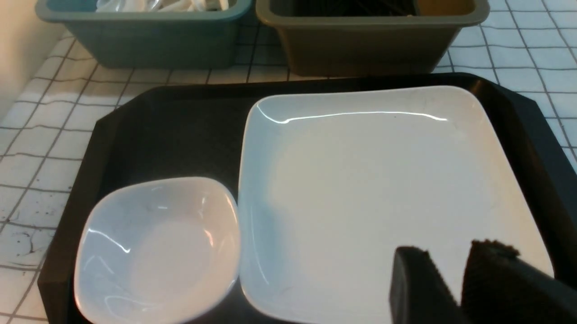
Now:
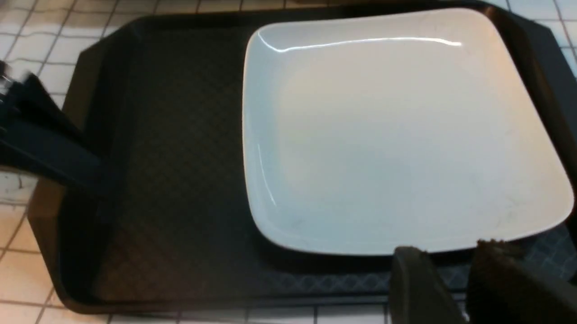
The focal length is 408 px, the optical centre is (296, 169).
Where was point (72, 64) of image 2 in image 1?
[88, 130]
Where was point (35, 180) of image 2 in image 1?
[46, 245]
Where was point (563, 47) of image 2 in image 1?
[548, 117]
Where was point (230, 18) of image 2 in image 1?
[235, 90]
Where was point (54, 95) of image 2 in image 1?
[70, 159]
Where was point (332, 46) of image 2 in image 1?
[328, 117]
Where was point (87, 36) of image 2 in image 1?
[103, 104]
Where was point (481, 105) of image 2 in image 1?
[468, 176]
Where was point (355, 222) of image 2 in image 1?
[346, 290]
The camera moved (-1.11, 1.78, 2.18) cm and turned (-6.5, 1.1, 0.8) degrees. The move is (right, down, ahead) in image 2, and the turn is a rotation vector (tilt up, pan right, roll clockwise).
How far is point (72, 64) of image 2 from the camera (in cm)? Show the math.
In image 1: (88, 130)
Lens distortion: small
With the camera's turn undone = (88, 130) rotated by (6.5, -1.1, -0.8) degrees = (73, 85)
Parallax in y = 85 - 64 = 21 px
Pixels from centre = 85 - 169 = -84 px
Depth = (focal length * move down - pixels from centre * move ahead) / parallax = (408 * 1.78 - (-84) * 2.18) / 21 = (726.24 - (-183.12)) / 21 = 909.36 / 21 = 43.3 cm
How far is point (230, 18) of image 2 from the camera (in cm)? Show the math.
In image 1: (235, 90)
Lens distortion: small
With the camera's turn undone = (235, 90) rotated by (6.5, -1.1, -0.8) degrees = (224, 41)
Parallax in y = 41 - 18 = 23 px
Pixels from centre = 41 - 169 = -128 px
Depth = (focal length * move down - pixels from centre * move ahead) / parallax = (408 * 1.78 - (-128) * 2.18) / 23 = (726.24 - (-279.04)) / 23 = 1005.28 / 23 = 43.7 cm
